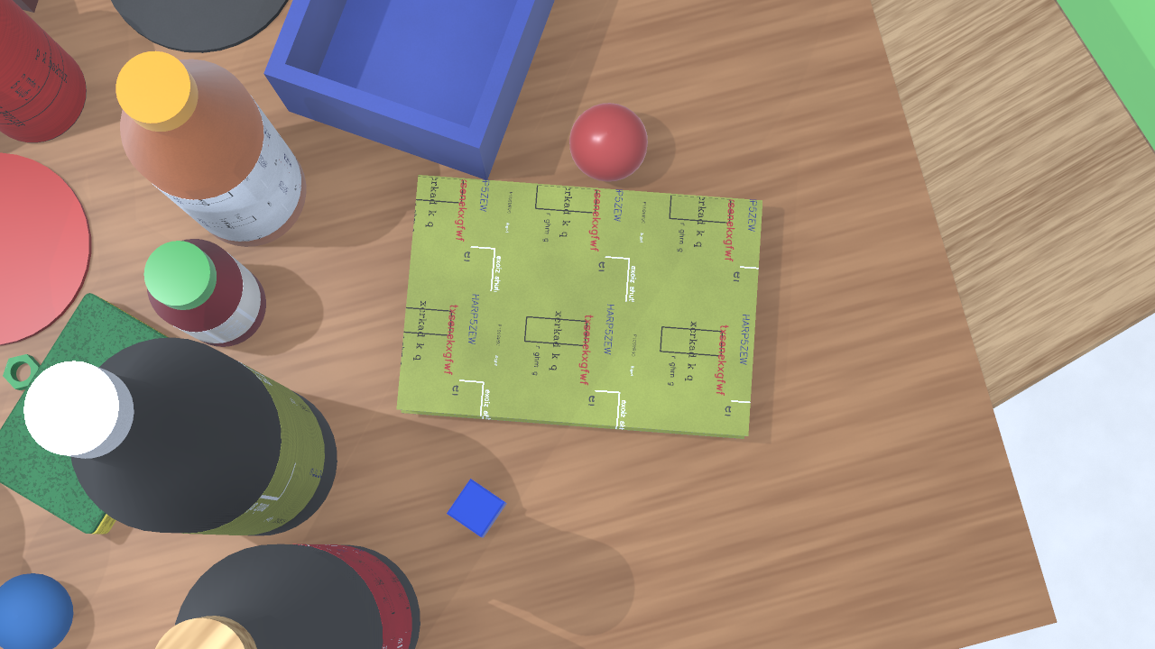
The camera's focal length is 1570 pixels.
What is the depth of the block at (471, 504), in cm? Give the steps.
True size ~ 2.2 cm
Opposite edges: (458, 496), (495, 520)
Apparent size = sqrt((495 - 458)**2 + (520 - 496)**2) = 44 px
Depth = focal length * true size / apparent size = 1570 * 2.2 / 44 = 78.5 cm
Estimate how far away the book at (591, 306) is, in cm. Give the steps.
True size ~ 17.4 cm
Opposite edges: (407, 293), (754, 319)
Apparent size = sqrt((754 - 407)**2 + (319 - 293)**2) = 348 px
Depth = focal length * true size / apparent size = 1570 * 17.4 / 348 = 78.5 cm
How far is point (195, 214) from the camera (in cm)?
73.7
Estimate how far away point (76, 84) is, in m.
0.800
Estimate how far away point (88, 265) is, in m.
0.807
